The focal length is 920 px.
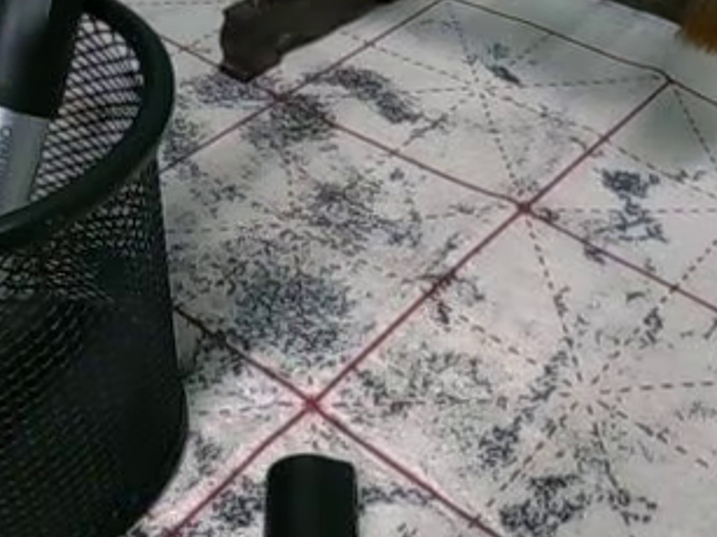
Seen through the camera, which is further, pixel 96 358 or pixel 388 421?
pixel 388 421

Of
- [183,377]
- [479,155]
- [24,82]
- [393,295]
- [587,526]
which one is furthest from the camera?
[479,155]

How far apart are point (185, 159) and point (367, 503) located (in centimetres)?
14.3

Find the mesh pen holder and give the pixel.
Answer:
(26, 416)

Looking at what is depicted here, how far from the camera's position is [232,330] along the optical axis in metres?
0.25

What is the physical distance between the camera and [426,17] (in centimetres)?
38.2

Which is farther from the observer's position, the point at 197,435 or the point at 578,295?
the point at 578,295

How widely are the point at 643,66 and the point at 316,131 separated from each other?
12.9 centimetres

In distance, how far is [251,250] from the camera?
0.28 meters

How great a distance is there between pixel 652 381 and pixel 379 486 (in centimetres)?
8.1

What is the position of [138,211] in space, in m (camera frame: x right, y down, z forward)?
(-0.040, -0.010, 0.165)

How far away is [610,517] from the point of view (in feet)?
0.71

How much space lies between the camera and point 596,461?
0.745 ft

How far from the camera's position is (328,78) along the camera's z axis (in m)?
0.35

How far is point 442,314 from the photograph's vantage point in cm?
26.0

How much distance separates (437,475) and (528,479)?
22 millimetres

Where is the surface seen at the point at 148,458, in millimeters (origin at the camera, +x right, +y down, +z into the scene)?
(-48, 43, 202)

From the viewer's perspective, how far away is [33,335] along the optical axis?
15.2 cm
